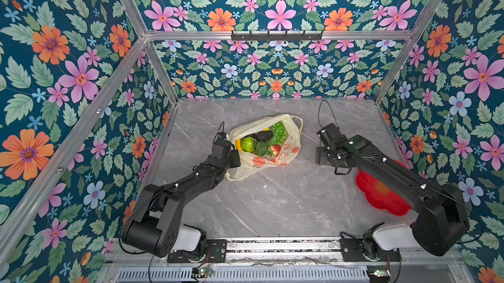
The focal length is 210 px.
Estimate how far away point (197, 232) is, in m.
0.642
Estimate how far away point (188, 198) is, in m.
0.540
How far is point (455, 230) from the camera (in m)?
0.436
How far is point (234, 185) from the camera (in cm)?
91.6
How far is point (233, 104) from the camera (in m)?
1.218
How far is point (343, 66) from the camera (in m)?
1.105
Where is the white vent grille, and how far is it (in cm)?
(127, 275), 71.5 cm
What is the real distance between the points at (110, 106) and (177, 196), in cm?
53.9
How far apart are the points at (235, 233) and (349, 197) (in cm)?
48.1
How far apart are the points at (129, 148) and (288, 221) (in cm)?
71.5
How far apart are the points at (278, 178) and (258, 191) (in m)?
0.104
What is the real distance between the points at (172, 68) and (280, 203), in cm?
84.8
